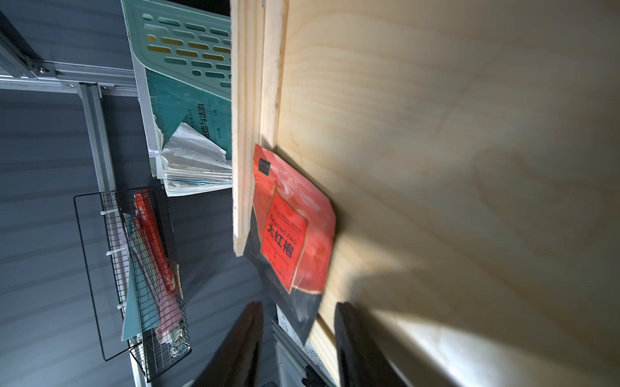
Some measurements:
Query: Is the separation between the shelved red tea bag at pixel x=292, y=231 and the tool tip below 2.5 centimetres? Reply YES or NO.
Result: NO.
